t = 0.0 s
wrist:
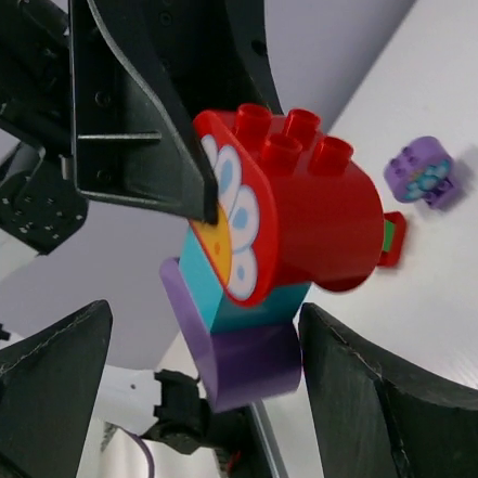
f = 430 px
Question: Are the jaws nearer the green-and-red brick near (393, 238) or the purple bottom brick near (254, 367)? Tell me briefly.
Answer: The purple bottom brick is the closer one.

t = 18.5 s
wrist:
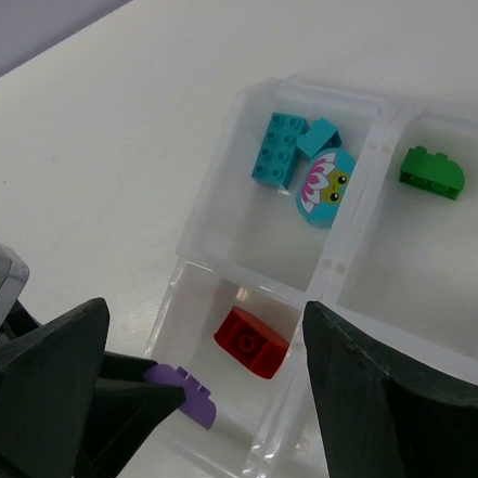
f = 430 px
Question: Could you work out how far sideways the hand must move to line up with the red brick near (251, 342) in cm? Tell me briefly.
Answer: Something like 3.1 cm to the right.

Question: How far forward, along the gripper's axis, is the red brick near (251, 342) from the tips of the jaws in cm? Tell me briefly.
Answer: Around 9.3 cm to go.

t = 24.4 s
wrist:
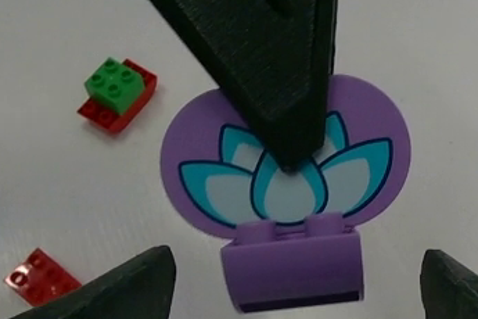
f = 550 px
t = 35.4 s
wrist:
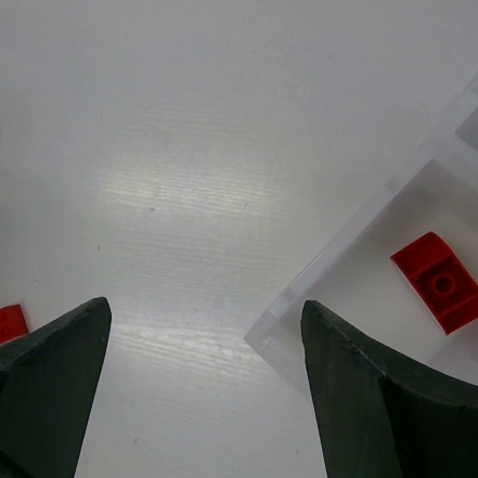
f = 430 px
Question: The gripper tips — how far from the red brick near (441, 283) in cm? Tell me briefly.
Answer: I'd put it at 18.9 cm.

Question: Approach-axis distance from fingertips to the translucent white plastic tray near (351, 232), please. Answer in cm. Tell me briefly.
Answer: 8.9 cm more.

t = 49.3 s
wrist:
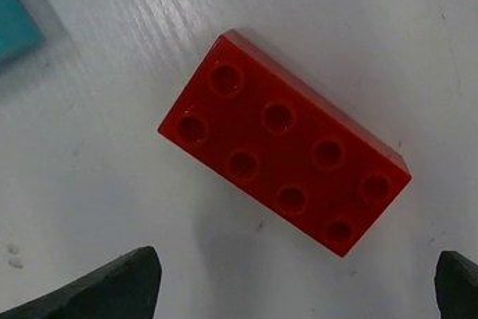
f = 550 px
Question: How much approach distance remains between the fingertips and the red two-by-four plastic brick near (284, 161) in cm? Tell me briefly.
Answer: 1.8 cm more.

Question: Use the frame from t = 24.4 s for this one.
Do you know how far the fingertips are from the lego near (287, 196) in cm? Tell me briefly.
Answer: I estimate 2.2 cm.

